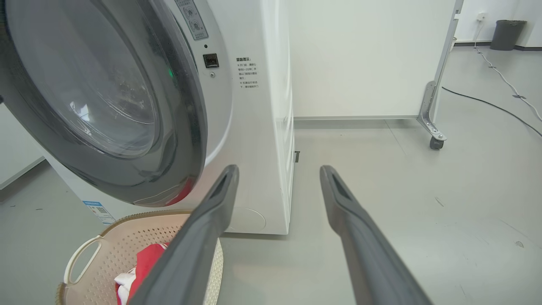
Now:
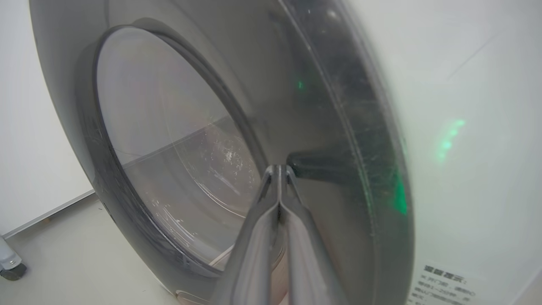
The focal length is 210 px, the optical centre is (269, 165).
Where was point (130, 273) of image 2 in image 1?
[75, 234]
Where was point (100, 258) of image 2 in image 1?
[36, 236]
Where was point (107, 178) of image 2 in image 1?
[42, 114]
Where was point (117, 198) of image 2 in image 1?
[54, 129]
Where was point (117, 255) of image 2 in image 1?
[54, 228]
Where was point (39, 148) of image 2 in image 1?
out of view
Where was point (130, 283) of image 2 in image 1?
[78, 240]
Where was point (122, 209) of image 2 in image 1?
[61, 138]
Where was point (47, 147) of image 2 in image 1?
out of view
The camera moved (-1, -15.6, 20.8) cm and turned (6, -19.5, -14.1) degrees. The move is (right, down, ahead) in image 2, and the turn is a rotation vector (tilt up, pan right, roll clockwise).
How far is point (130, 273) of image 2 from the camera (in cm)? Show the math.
Same point in image 1: (75, 234)
Lens distortion: too large to triangulate
Estimated depth ~ 62.3 cm
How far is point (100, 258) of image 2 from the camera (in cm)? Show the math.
Same point in image 1: (36, 236)
Lens distortion: too large to triangulate
Estimated depth ~ 67.8 cm
